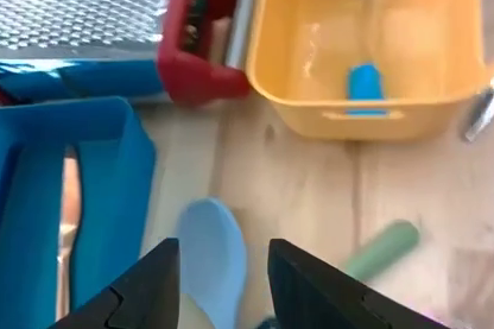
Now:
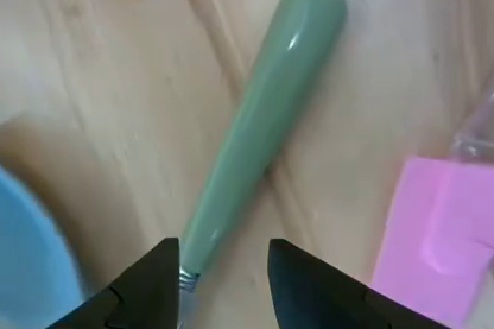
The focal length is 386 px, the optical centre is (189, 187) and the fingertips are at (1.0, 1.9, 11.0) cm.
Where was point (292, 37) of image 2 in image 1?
[390, 240]
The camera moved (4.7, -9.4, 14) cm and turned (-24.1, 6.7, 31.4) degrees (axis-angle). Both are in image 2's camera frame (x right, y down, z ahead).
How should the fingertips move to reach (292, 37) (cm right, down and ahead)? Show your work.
Match in image 1: (390, 240)
Lens distortion: small
With the camera's turn undone = (390, 240) rotated by (24.1, -6.7, -31.4) degrees = (305, -23)
Parallax in y = -23 - 37 = -60 px
Pixels from centre = -23 - 187 = -210 px
Depth = (focal length * move down - pixels from centre * move ahead) / parallax = (386 * (-9.4) - (-210) * 14) / (-60) = (-3628.4 - (-2940)) / (-60) = -688.4 / (-60) = 11.5 cm
Right of the camera = (x - centre x) * depth / focal length = (292 - 189) * 11.5 / 386 = 3.1 cm
Down from the camera = (y - centre y) * depth / focal length = (37 - 187) * 11.5 / 386 = -4.5 cm
From the fingertips = (right, down, depth) - fingertips = (3.1, -4.5, 11.5) - (1.0, 1.9, 11.0) = (2.1, -6.4, 0.5) cm
Between the fingers? no
